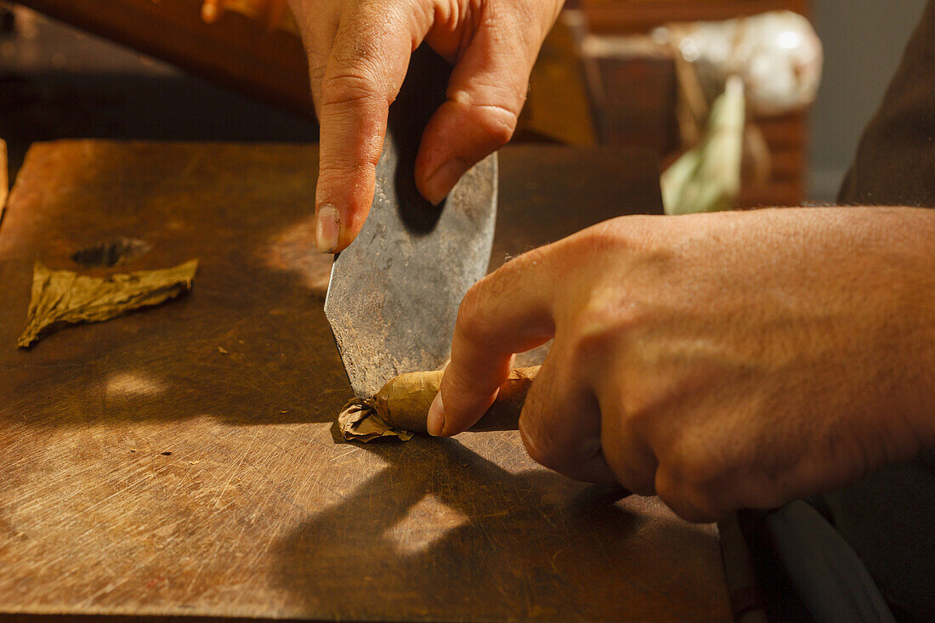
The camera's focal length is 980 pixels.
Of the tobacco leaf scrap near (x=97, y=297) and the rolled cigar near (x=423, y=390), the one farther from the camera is the tobacco leaf scrap.
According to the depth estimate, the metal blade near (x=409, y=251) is 14 inches from the camera.
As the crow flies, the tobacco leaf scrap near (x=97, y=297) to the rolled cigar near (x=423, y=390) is 6 inches.
